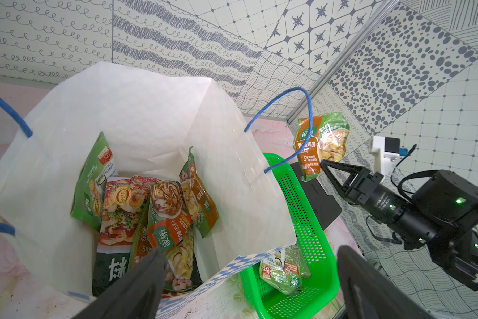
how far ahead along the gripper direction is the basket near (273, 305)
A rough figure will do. ~15 centimetres
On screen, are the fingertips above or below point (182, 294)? above
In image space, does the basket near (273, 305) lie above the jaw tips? no
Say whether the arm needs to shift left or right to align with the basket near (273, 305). right
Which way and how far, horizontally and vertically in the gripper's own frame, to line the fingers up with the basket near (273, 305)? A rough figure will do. right 5 centimetres; down 37 centimetres
